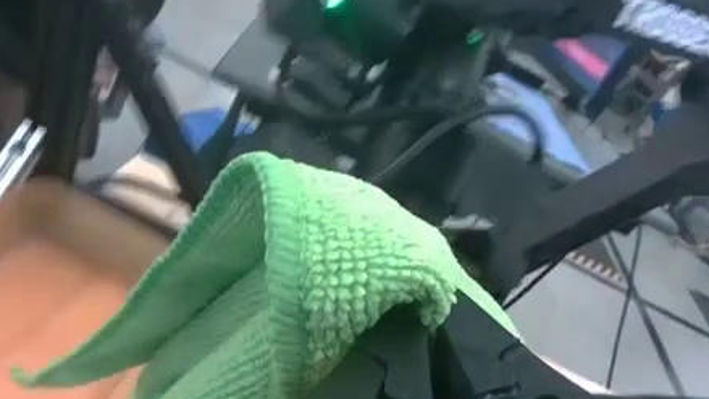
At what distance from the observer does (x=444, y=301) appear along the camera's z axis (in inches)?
3.38

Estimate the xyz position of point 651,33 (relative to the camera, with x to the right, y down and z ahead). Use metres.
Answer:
(0.182, -0.102, 0.317)

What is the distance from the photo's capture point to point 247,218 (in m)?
0.11

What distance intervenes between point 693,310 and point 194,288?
3.90m

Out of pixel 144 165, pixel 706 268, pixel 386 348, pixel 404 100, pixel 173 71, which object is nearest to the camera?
pixel 386 348

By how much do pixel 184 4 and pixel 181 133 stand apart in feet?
10.21

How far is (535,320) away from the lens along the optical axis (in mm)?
2505

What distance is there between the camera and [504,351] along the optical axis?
72 mm

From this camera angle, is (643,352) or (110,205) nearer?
(110,205)

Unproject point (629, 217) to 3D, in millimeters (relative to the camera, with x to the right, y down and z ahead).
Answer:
(217, 14, 409)

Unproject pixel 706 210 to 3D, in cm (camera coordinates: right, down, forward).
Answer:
(317.4, 10.3, 463.6)

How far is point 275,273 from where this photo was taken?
0.08 m

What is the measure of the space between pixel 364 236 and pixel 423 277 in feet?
0.04

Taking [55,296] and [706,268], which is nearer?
[55,296]

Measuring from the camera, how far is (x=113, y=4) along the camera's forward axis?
14.25 inches

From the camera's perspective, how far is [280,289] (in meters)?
0.08

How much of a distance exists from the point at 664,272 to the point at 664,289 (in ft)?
0.90

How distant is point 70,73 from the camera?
38.9 centimetres

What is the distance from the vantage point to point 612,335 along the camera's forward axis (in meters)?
2.68

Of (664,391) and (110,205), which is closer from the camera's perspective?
(110,205)

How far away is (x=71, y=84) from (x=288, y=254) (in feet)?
1.25

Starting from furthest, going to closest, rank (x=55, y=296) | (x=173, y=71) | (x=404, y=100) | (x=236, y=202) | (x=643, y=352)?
(x=643, y=352) → (x=173, y=71) → (x=55, y=296) → (x=404, y=100) → (x=236, y=202)
